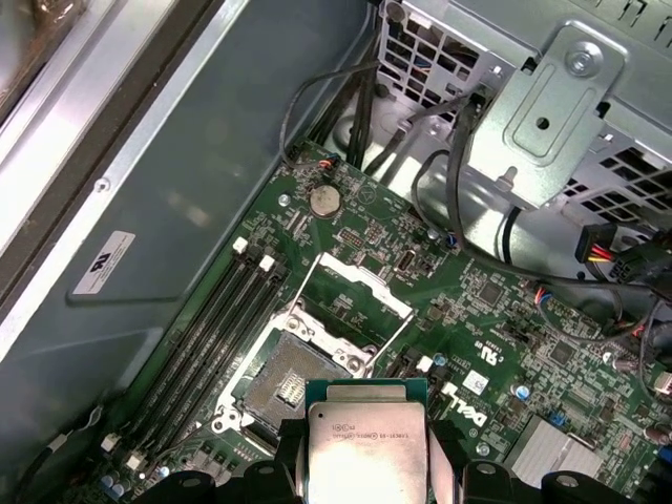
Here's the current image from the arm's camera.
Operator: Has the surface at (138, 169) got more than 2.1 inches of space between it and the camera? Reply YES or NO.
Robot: YES
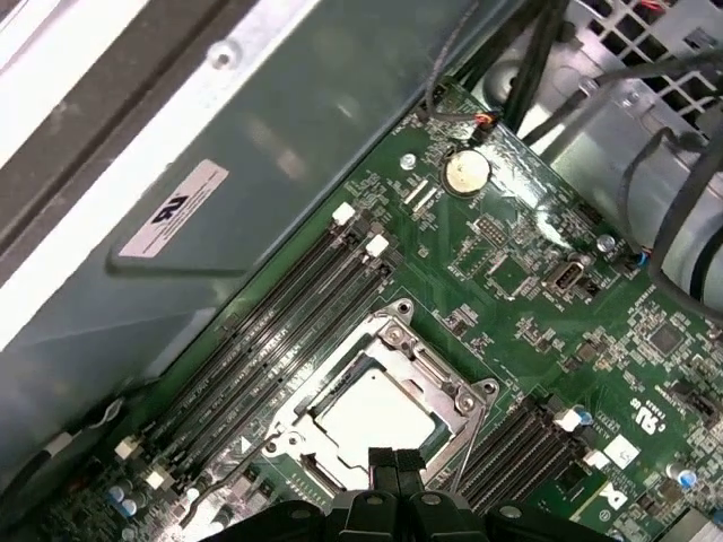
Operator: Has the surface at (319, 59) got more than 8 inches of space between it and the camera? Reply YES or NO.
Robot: NO
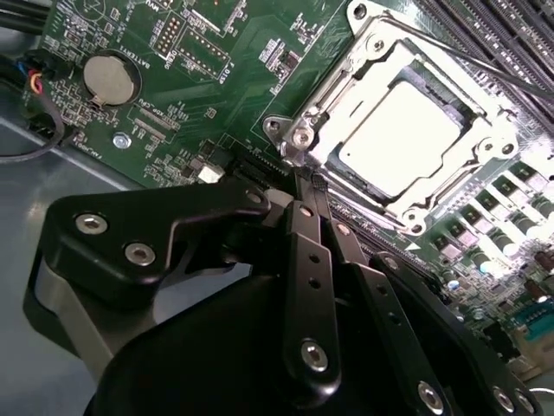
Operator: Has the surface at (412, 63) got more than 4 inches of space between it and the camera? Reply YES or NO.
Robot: YES
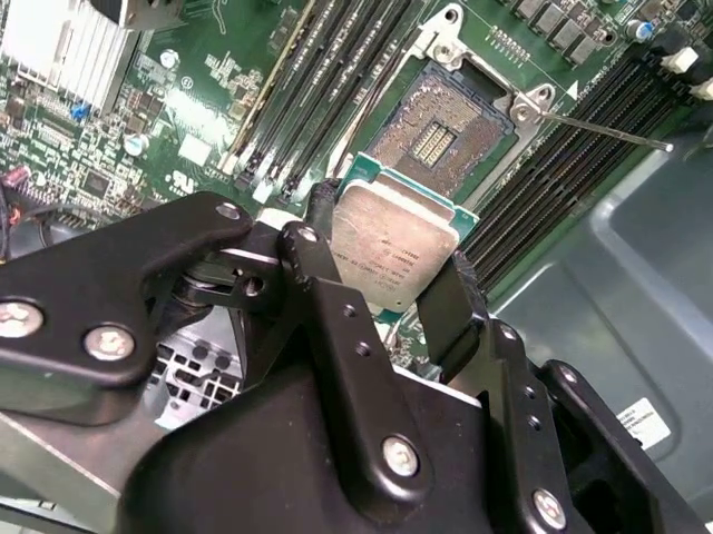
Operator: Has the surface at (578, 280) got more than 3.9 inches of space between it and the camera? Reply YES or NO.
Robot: YES
